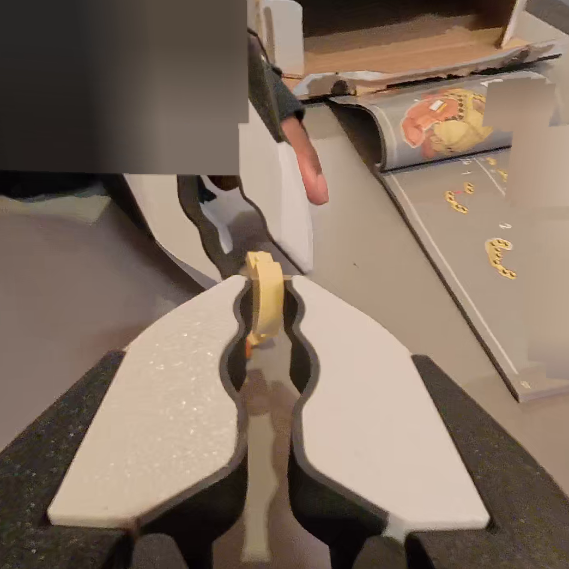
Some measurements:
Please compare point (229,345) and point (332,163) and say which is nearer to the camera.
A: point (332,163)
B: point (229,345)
B: point (229,345)
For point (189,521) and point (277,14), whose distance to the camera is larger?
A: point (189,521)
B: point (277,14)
B: point (277,14)
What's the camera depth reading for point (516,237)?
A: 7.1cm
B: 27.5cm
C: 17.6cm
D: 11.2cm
B: 27.5cm
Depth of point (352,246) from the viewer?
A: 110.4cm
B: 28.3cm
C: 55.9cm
B: 28.3cm
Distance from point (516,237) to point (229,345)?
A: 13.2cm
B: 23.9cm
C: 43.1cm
B: 23.9cm
